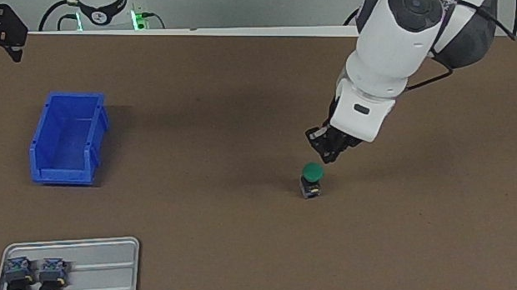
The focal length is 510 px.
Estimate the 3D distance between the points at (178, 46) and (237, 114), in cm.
24.9
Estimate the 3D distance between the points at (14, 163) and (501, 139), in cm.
99.4
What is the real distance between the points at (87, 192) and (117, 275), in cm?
18.8
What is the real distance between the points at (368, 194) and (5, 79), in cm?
82.9
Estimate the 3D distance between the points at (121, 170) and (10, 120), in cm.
27.9
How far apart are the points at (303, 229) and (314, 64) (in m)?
0.421
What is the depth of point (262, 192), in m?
0.995
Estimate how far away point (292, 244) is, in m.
0.935
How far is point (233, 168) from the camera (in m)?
1.023
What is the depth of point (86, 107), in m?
1.053
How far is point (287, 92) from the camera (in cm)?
114.4
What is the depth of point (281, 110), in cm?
111.2
